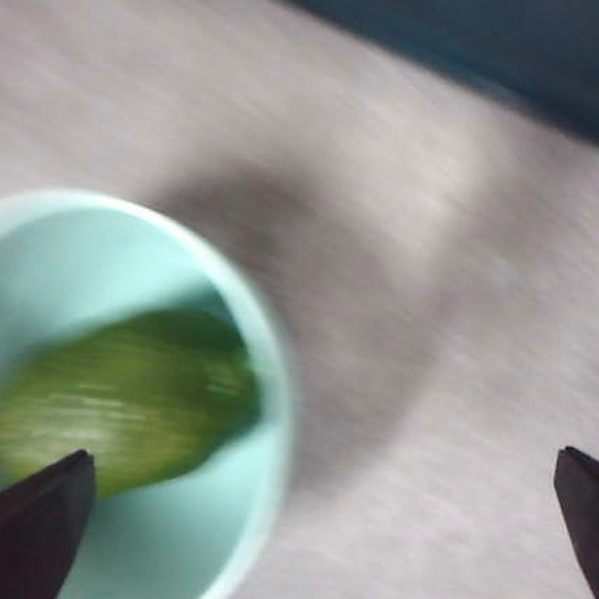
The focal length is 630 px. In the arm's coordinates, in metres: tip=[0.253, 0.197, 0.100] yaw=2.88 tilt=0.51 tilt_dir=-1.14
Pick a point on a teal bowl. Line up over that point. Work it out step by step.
Teal bowl: at (45, 265)
Going straight down, the gripper lands at: (408, 417)
Offset right in the picture ≈ -0.102 m
Offset up in the picture ≈ 0.046 m
Picture right, in the arm's axes = (cos(yaw), sin(yaw)) = (cos(2.88), sin(2.88)) = (-0.966, 0.259)
Picture up, in the arm's axes = (-sin(yaw), cos(yaw)) = (-0.259, -0.966)
Move = offset right × picture right + offset up × picture up = -0.102 × (-0.966, 0.259) + 0.046 × (-0.259, -0.966) = (0.087, -0.071) m
Goal = tip + move = (0.253, 0.197) + (0.087, -0.071) = (0.340, 0.126) m
Distance to move = √(0.087² + (-0.071)²) = 0.112 m
Lined up already (within 0.02 m)? 0.112 ≥ 0.02, so no
